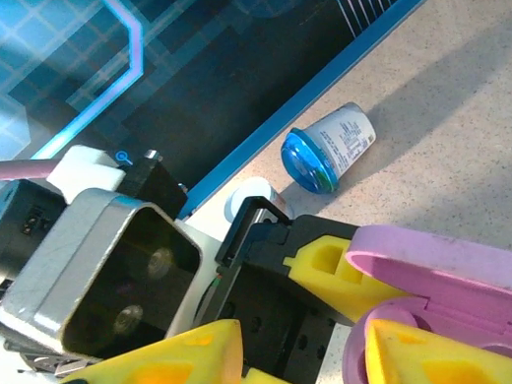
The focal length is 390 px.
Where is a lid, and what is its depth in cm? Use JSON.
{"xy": [306, 162], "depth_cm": 48.9}
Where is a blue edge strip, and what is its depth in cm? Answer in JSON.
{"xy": [369, 38], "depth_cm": 69.5}
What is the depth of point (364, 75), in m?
0.634
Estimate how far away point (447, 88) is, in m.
0.530
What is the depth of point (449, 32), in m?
0.591
